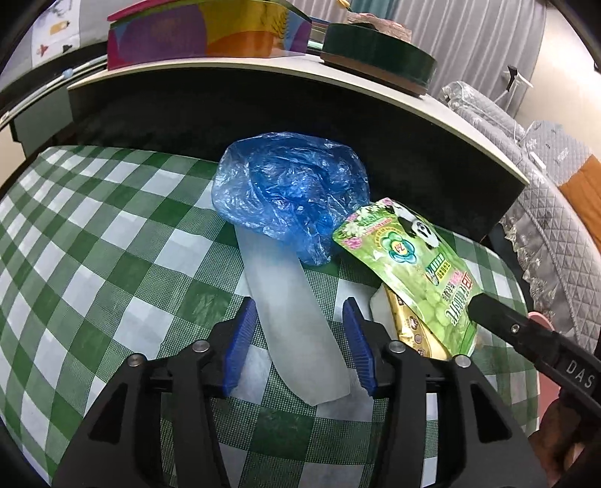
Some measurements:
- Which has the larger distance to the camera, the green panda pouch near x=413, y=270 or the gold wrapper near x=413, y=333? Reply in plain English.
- Between the green panda pouch near x=413, y=270 and the gold wrapper near x=413, y=333, the object deeper in the scene is the green panda pouch.
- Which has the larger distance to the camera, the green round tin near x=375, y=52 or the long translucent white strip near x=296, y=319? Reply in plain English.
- Between the green round tin near x=375, y=52 and the long translucent white strip near x=296, y=319, the object deeper in the scene is the green round tin.
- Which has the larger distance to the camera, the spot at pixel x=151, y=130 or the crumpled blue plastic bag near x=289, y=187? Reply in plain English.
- Between the spot at pixel x=151, y=130 and the crumpled blue plastic bag near x=289, y=187, the object deeper in the scene is the spot at pixel x=151, y=130.
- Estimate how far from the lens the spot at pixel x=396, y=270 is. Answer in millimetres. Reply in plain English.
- The spot at pixel x=396, y=270 sits 127 mm from the camera.
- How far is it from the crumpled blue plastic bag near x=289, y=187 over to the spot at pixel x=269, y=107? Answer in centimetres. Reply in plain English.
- Taking depth into account, the crumpled blue plastic bag near x=289, y=187 and the spot at pixel x=269, y=107 are 7.8 cm apart.
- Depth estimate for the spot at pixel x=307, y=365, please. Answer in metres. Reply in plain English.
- The range from the camera to the spot at pixel x=307, y=365 is 0.109 m.
